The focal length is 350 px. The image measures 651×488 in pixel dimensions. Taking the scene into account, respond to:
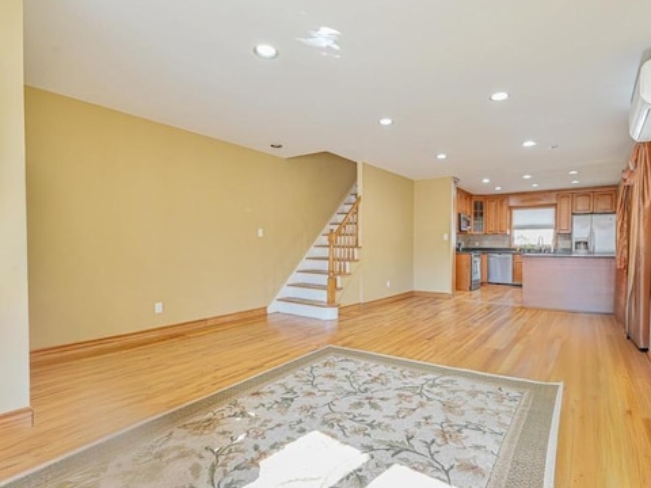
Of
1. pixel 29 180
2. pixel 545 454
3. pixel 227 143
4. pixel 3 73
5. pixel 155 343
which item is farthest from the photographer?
pixel 227 143

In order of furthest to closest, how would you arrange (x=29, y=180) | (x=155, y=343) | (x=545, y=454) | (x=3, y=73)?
(x=155, y=343) → (x=29, y=180) → (x=3, y=73) → (x=545, y=454)

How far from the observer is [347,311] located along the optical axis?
545 centimetres

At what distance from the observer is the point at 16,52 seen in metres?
2.10

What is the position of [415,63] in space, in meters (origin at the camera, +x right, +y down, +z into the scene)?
(0.68, -1.34, 2.61)

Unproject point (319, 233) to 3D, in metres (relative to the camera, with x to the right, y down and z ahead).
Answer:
(-0.08, -0.18, 6.49)

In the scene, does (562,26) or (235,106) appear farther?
(235,106)

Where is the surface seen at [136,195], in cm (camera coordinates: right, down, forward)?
(-198, -51, 397)

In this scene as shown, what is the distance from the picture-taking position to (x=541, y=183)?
7.23 m

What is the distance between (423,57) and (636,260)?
281 cm

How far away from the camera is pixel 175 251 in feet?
14.1

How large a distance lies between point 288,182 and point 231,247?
1510 millimetres

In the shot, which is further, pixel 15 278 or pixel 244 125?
pixel 244 125

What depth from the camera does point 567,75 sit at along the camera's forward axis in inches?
105

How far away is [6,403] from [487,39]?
3592 millimetres

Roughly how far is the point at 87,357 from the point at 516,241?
30.1 ft

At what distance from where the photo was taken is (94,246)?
12.0 feet

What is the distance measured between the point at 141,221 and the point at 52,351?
1438 millimetres

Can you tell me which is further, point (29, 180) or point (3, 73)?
point (29, 180)

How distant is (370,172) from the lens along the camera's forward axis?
5.89 meters

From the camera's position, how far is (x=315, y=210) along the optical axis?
6.36 meters

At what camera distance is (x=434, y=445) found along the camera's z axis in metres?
1.77

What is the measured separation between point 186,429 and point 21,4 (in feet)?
8.04
